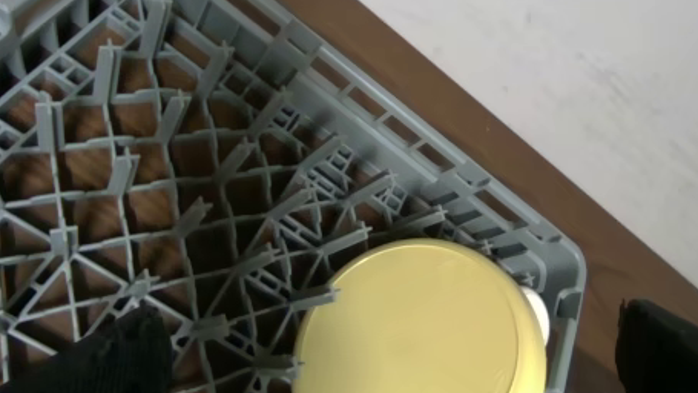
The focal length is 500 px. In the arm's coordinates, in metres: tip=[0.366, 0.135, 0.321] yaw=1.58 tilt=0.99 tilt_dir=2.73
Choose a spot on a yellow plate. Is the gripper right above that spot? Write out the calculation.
Yellow plate: pixel (422, 353)
Where the gripper would land: (142, 356)
Gap right in the picture: about 0.158 m
Gap up in the picture: about 0.004 m
Picture right, in the arm's axes = (cos(yaw), sin(yaw)) = (cos(1.58), sin(1.58)) = (-0.009, 1.000)
Picture up, in the arm's axes = (-sin(yaw), cos(yaw)) = (-1.000, -0.009)
Move = gap right * picture right + gap up * picture up = 0.158 * (-0.009, 1.000) + 0.004 * (-1.000, -0.009) = (-0.005, 0.158) m
Target = tip + move = (0.366, 0.135) + (-0.005, 0.158) = (0.361, 0.293) m
Distance to move = sqrt((-0.005)^2 + 0.158^2) = 0.158 m
Lined up (within 0.02 m)? 0.158 >= 0.02, so no
